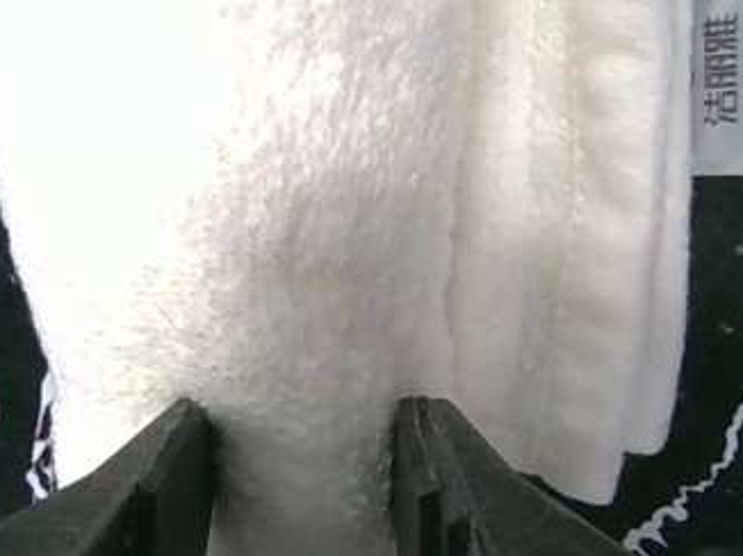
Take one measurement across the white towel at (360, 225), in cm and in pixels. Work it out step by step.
True span ≈ 9.6 cm
Endpoints: (7, 225), (687, 225)
Span in the image = 687 - 7 = 680 px
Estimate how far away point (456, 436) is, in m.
0.121
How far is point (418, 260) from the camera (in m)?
0.135
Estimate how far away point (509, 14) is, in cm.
13.5
